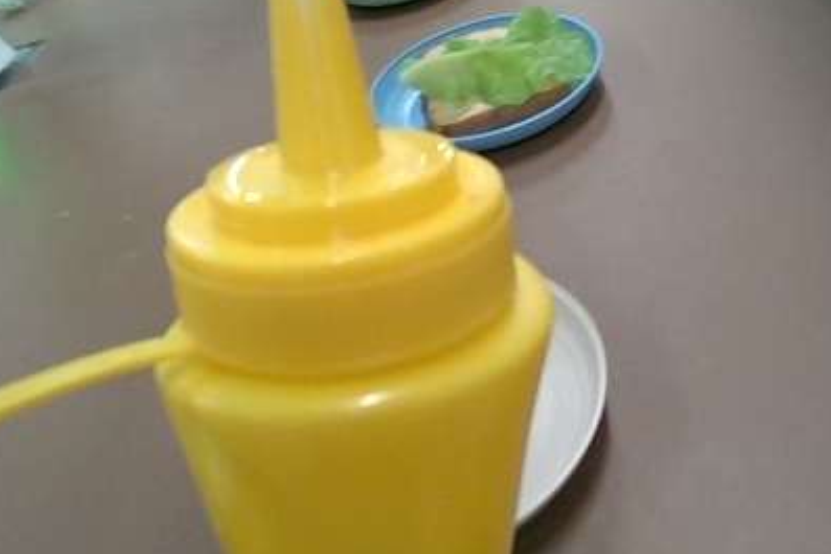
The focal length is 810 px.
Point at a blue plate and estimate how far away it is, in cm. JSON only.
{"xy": [396, 105], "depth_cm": 67.7}
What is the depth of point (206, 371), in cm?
8.0
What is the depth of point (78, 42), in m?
1.04
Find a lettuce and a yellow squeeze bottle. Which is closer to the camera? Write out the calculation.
Lettuce: pixel (536, 55), depth ≈ 63.5 cm
Yellow squeeze bottle: pixel (369, 320), depth ≈ 7.6 cm
Comparison: 7.6 < 63.5
Answer: yellow squeeze bottle
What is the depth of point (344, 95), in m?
0.08
